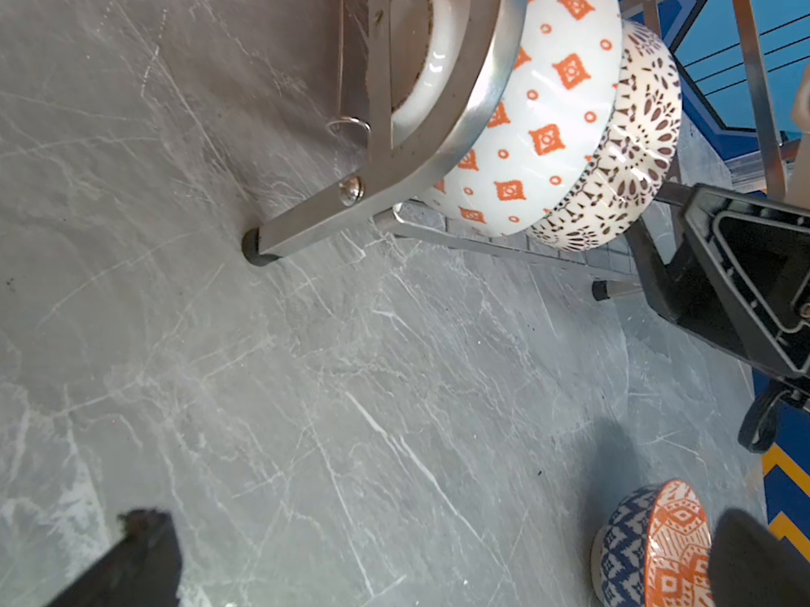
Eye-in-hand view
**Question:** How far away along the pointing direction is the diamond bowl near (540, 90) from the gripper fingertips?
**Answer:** Looks like 4.7 inches.

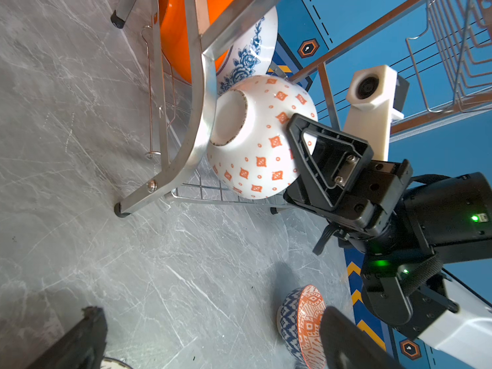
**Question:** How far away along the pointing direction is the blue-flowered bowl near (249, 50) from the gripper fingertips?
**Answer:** Looks like 8.7 inches.

